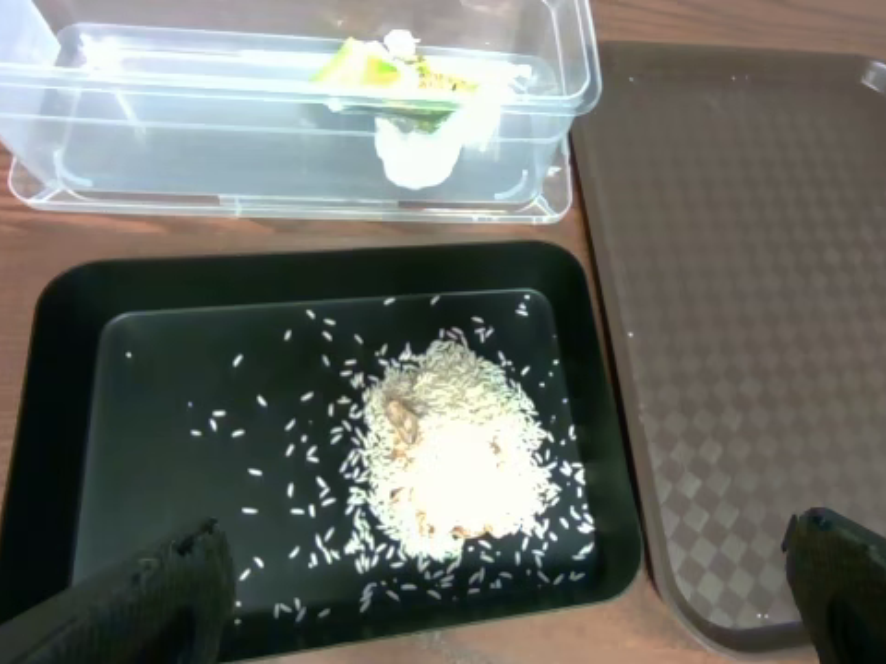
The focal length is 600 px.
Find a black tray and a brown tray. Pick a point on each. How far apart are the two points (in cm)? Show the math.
Black tray: pixel (144, 325), depth ≈ 31.8 cm
Brown tray: pixel (838, 369), depth ≈ 37.4 cm
Gap in the image plane ≈ 40.3 cm
Depth gap = 37.4 − 31.8 = 5.6 cm
Distance = √(gap in the image plane² + depth gap²) = √(40.3² + 5.6²) = 40.7 cm
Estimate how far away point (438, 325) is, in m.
0.344
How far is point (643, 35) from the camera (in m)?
0.468
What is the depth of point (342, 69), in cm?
38.7
